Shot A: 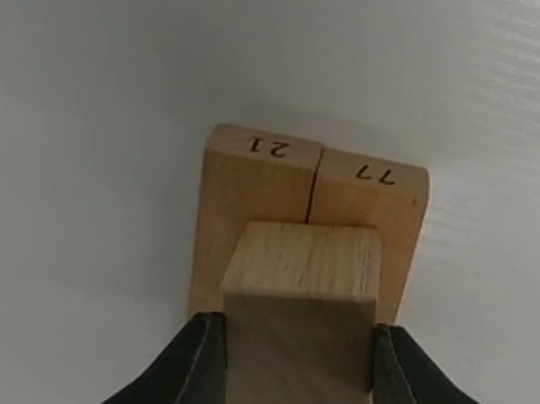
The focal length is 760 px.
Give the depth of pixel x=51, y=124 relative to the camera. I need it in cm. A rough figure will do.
18 cm

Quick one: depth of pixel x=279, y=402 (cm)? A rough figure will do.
15 cm

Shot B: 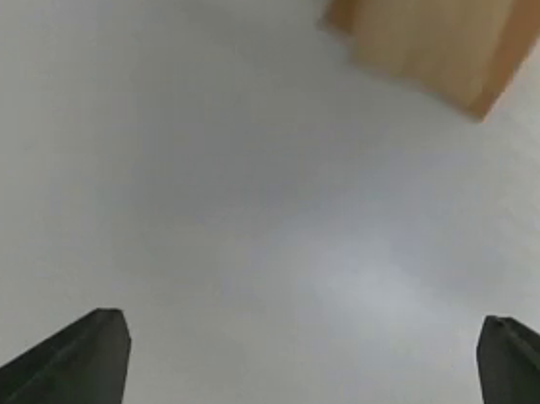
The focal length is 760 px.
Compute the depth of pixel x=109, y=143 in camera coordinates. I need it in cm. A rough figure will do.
23 cm

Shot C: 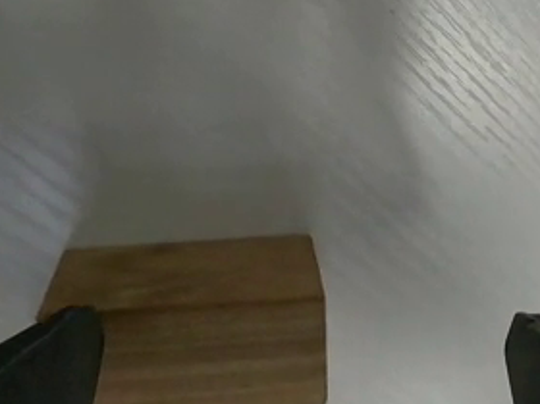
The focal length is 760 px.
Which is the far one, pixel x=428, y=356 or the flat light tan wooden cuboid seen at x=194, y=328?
pixel x=428, y=356

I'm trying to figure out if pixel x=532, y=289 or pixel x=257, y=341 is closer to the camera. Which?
pixel x=257, y=341

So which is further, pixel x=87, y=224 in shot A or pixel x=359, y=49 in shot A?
pixel x=87, y=224 in shot A

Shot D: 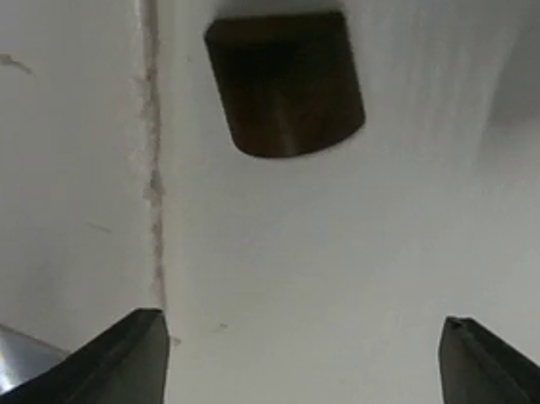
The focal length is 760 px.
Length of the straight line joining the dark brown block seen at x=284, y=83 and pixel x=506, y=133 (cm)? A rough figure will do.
5 cm

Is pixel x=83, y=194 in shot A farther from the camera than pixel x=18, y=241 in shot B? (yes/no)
no

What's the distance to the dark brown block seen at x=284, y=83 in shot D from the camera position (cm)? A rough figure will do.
17 cm

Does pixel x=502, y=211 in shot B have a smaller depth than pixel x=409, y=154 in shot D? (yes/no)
no

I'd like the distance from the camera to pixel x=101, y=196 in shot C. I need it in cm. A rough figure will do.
17 cm

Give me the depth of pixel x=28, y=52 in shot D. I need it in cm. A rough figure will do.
21 cm

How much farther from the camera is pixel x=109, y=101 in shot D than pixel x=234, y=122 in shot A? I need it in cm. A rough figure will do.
3 cm

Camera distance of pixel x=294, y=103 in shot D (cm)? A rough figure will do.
17 cm

